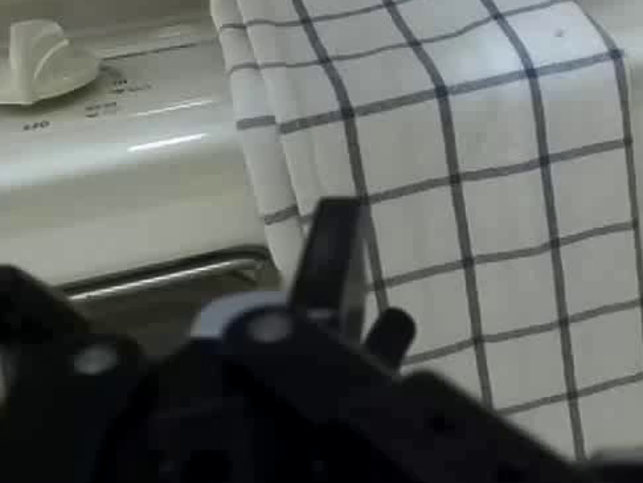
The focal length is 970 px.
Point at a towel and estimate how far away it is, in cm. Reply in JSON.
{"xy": [425, 68], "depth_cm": 39.9}
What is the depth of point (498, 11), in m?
0.43
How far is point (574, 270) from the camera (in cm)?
42.3
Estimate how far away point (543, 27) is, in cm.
41.6
